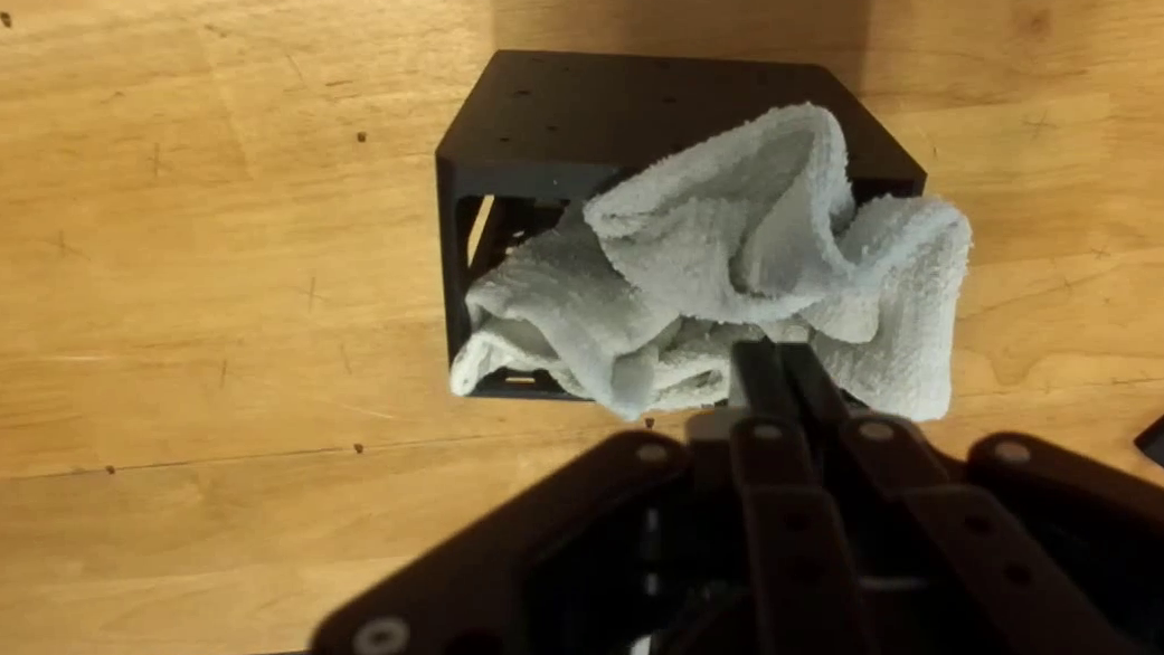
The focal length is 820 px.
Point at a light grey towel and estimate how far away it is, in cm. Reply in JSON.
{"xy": [727, 250], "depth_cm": 20.3}
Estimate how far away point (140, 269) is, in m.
0.382
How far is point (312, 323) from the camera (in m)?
0.396
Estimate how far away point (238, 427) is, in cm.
42.5
